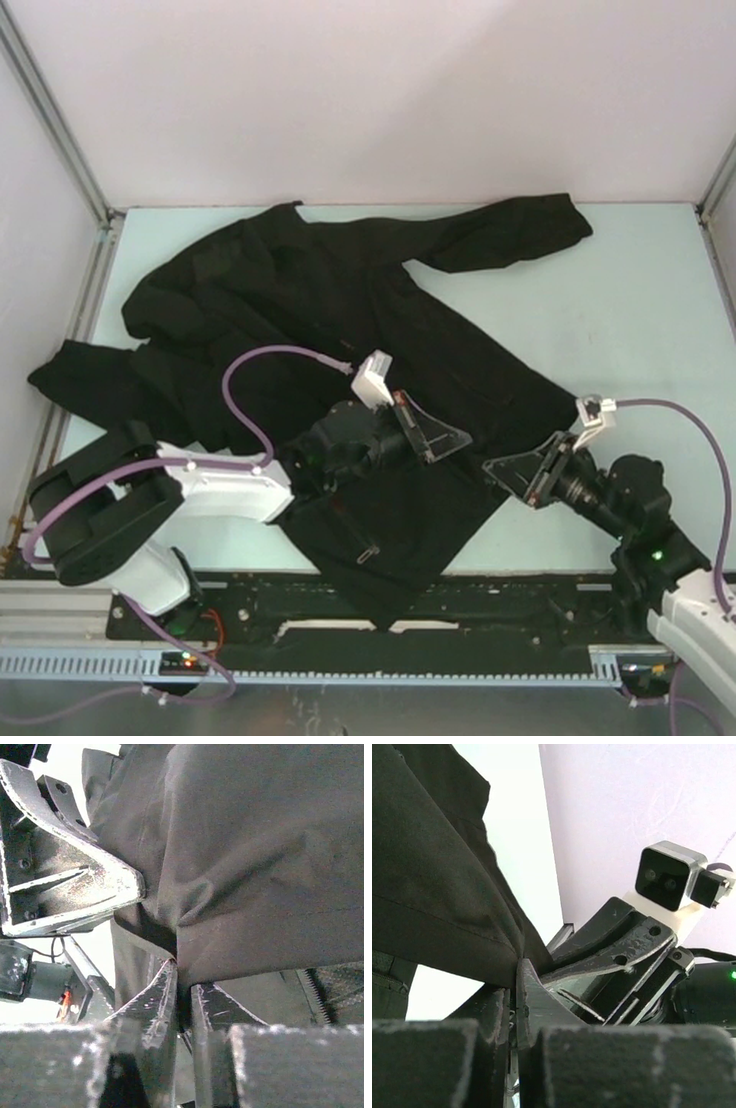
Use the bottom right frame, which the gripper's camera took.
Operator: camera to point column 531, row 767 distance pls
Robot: 53.2 centimetres
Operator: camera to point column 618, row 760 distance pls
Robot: 56.7 centimetres
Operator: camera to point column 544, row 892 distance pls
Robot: 56.8 centimetres
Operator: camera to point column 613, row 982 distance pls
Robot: 23.0 centimetres
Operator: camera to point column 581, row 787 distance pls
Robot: 59.5 centimetres
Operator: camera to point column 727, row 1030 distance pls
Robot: 27.4 centimetres
